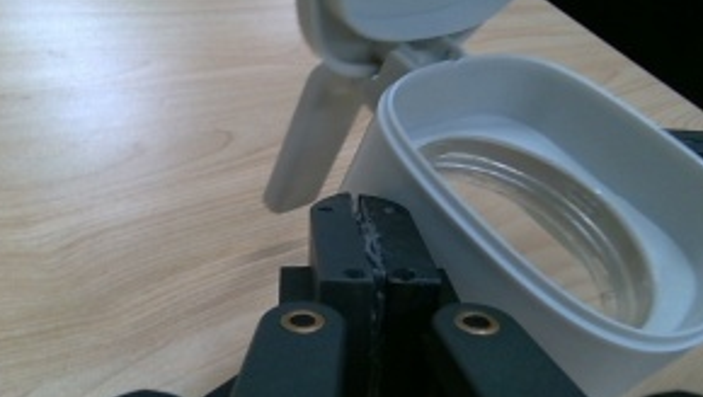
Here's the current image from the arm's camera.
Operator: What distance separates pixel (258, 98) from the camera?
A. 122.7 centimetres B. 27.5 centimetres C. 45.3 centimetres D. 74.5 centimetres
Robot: B
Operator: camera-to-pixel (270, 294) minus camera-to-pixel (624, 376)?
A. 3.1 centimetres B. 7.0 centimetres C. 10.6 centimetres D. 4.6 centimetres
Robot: C
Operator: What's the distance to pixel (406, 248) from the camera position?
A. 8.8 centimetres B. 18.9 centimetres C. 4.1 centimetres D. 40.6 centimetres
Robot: A
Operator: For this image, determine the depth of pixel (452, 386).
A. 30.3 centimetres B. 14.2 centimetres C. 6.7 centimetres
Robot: C
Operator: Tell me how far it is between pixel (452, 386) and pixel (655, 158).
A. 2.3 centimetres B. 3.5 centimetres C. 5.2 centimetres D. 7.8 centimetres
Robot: D
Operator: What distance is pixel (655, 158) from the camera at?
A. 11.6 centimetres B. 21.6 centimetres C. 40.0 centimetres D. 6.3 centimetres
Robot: A
